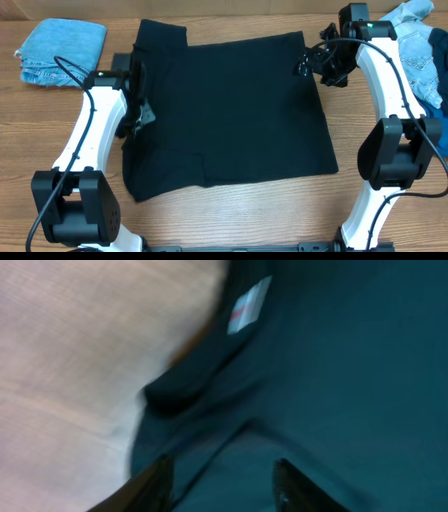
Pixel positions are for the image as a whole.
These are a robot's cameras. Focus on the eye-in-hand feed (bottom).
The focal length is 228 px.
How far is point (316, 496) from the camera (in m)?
0.062
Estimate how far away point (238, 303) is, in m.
0.164
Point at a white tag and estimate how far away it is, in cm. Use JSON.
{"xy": [249, 306], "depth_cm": 16.3}
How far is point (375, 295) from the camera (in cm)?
15.3
